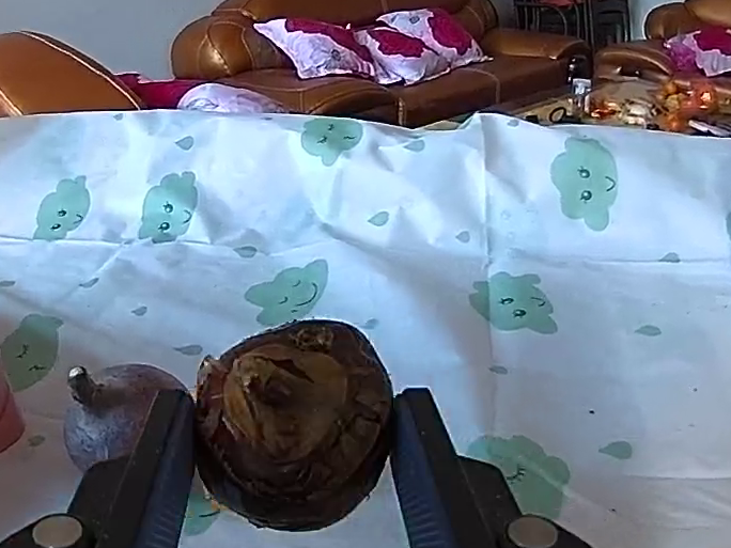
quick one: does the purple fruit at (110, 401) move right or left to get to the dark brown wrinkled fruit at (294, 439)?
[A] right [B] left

[A] right

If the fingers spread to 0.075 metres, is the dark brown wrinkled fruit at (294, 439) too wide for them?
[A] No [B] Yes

[A] No

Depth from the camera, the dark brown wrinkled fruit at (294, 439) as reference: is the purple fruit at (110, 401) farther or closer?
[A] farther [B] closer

[A] farther

